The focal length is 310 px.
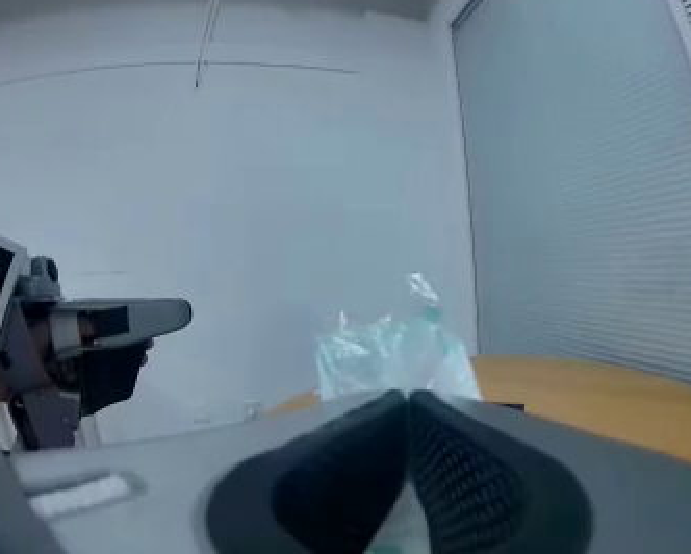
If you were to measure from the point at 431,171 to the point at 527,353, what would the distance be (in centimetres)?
109.7

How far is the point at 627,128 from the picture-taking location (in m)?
0.59

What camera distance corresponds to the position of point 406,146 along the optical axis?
64.68 inches

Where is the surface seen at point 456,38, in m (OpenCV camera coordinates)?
(0.568, -1.318, 1.362)

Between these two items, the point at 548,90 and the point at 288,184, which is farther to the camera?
the point at 288,184

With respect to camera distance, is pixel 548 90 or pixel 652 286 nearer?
pixel 652 286

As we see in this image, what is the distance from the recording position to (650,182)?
1.814ft

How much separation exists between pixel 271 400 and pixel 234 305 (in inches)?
19.91

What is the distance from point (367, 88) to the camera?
5.270 ft

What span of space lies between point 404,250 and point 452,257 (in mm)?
258

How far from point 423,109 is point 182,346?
5.993 ft

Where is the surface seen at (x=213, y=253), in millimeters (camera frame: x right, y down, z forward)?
(-643, -106, 1520)

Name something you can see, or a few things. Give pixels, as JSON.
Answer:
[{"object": "package", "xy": [392, 338]}]

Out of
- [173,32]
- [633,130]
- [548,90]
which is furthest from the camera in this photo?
[173,32]

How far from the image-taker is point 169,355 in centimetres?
149.6

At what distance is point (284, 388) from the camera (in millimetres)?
1578

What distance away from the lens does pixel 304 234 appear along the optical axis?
1576mm

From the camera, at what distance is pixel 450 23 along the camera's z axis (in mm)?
1364
